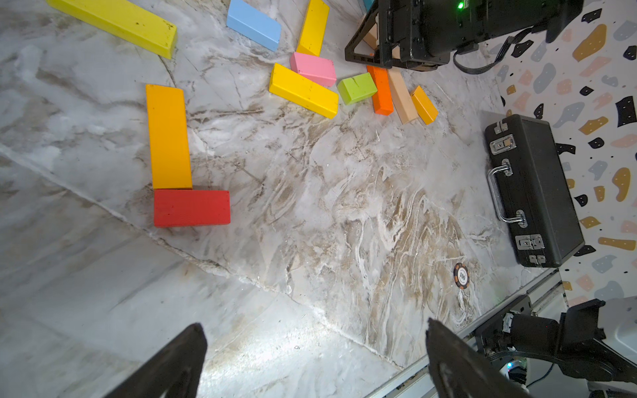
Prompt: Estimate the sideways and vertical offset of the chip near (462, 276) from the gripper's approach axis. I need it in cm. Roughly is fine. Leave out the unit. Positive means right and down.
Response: 26, 18

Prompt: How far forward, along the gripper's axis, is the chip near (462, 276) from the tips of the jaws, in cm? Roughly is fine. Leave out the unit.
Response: 23

